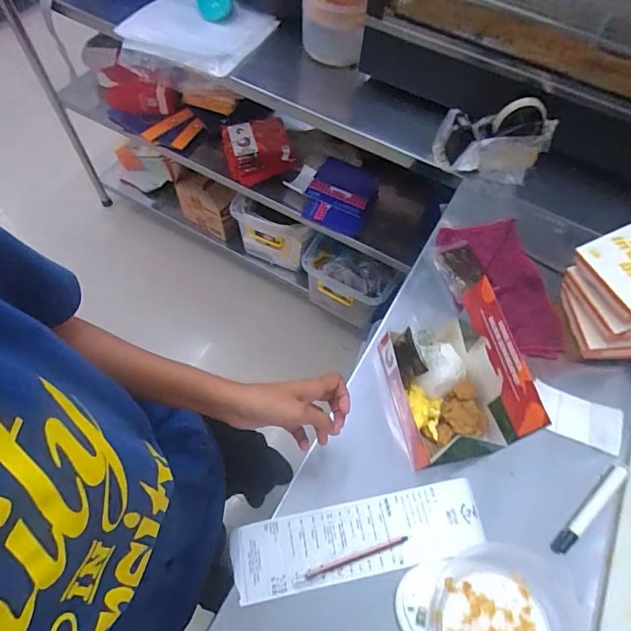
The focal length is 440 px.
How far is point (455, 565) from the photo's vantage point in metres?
0.489

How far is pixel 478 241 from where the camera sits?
0.744 meters

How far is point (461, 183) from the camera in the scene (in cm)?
84.6

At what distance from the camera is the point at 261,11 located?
1071 mm

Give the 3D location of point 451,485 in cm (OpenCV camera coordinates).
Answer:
(16.9, 21.2, 54.5)

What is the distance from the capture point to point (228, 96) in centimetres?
130.0

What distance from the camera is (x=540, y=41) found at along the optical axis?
84.9cm

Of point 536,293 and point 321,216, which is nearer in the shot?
point 536,293

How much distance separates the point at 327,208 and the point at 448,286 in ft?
2.140

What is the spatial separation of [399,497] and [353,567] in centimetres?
9.7

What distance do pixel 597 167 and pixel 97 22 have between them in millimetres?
1128

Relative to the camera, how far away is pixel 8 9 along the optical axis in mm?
1191

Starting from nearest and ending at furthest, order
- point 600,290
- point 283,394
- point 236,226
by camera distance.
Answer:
point 283,394, point 600,290, point 236,226

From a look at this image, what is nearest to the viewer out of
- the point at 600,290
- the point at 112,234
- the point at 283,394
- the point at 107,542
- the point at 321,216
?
the point at 107,542

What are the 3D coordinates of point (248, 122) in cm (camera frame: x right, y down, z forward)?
(-20.0, -57.4, 130.4)

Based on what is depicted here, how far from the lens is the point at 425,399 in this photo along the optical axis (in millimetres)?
569

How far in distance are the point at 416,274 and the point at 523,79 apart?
0.462 m

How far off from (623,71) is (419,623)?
99.7 cm

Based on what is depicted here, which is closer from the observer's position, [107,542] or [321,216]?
[107,542]

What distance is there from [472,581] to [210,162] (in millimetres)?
1238

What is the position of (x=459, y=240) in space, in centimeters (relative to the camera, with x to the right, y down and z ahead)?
(24.3, -12.6, 73.8)

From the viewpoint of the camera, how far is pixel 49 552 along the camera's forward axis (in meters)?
0.232

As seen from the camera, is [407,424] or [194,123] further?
[194,123]
